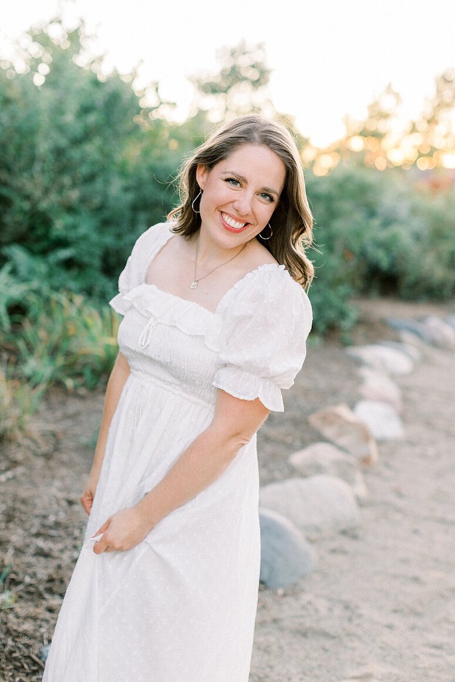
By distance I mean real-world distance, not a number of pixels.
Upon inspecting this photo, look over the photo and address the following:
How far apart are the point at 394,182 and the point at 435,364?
5.13 meters

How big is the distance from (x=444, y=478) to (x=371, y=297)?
7473 millimetres

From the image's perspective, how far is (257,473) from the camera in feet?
6.03

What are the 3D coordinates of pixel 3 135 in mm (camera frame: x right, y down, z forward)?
(-2124, -1943, 5864)

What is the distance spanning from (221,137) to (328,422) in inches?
152

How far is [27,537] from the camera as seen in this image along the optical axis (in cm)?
315

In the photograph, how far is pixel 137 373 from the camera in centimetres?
183

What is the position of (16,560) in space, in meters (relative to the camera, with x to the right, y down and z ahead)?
(-1.00, 1.05, 2.95)

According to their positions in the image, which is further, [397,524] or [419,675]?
[397,524]

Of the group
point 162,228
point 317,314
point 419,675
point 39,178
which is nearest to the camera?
point 162,228

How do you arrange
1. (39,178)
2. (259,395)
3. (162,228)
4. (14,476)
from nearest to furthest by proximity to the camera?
(259,395)
(162,228)
(14,476)
(39,178)

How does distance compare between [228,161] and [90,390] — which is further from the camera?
[90,390]

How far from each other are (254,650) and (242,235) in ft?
6.65

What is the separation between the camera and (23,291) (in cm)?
589

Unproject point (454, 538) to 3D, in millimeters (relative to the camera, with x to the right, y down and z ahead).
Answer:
(1485, 1295, 4074)

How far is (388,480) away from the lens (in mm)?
4862

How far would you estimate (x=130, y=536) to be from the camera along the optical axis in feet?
5.31

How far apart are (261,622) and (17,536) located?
1293 mm

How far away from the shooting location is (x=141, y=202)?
7.26 m

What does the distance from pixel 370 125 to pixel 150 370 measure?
14769 millimetres

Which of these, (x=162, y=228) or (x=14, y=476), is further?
(x=14, y=476)

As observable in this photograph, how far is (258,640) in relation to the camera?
291 centimetres

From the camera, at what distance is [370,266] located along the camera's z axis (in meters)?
12.0
